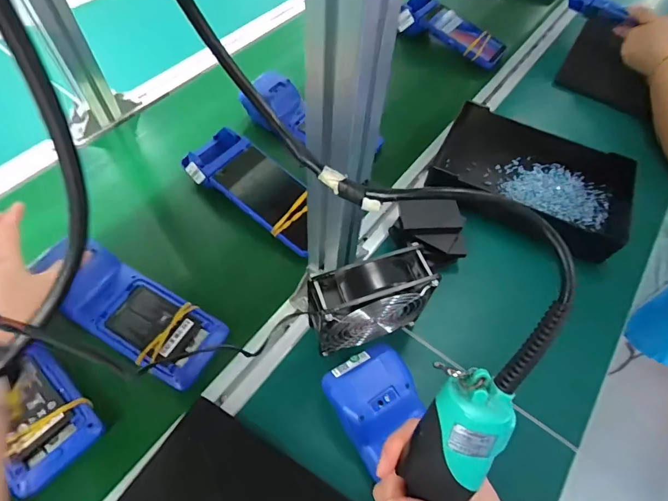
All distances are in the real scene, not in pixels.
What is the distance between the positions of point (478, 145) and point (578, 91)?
39.5 centimetres

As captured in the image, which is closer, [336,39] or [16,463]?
[336,39]

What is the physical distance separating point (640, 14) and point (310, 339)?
29.31 inches

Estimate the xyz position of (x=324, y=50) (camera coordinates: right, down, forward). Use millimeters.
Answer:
(-5, -117, 233)

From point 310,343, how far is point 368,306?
0.095m

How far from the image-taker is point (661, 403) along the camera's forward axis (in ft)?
3.778

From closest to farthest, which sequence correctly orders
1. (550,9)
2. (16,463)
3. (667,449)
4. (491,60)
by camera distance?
(16,463) < (491,60) < (550,9) < (667,449)

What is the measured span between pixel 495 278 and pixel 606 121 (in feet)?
1.598

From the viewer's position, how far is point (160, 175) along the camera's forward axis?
0.671m

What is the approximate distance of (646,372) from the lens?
111.4cm

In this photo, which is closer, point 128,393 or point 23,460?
point 23,460

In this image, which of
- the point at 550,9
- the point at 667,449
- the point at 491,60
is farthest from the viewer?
the point at 667,449

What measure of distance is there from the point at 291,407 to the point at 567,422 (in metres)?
0.294

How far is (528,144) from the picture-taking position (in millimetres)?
596

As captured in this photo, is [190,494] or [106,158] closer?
[190,494]

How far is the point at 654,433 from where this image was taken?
3.995 feet

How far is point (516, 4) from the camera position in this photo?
975 mm

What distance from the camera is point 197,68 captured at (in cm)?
66.8

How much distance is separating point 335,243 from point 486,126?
1.102 feet

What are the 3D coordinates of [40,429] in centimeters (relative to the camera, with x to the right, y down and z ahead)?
(-27.4, 16.8, 37.5)

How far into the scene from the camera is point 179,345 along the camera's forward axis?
1.400 feet

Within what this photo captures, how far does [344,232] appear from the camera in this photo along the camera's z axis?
1.263 feet

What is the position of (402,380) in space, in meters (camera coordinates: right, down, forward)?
(0.065, 0.124, 0.383)
